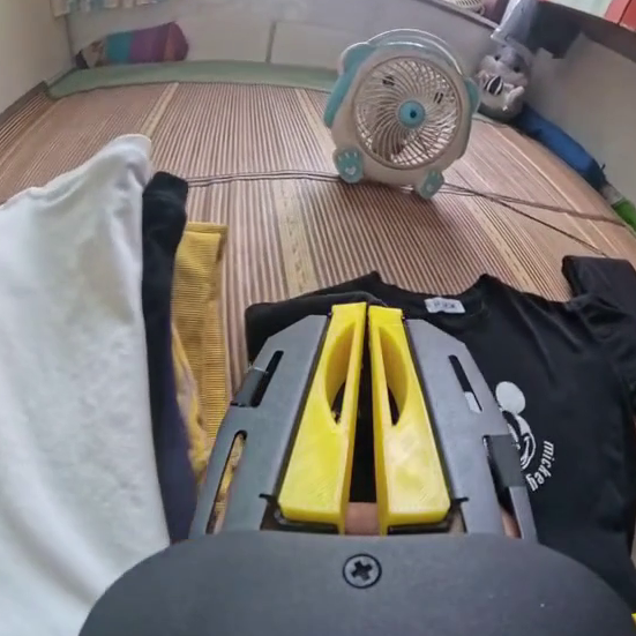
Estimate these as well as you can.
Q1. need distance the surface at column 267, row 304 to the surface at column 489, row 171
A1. about 90.6 cm

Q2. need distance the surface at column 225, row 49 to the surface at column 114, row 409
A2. about 170.0 cm

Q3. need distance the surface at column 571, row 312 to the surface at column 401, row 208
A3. about 41.5 cm

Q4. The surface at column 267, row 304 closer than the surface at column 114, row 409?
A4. nope

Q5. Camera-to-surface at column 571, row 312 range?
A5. about 50.4 cm

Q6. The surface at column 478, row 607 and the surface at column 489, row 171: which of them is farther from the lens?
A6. the surface at column 489, row 171

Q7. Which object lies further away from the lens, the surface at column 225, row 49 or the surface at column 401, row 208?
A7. the surface at column 225, row 49

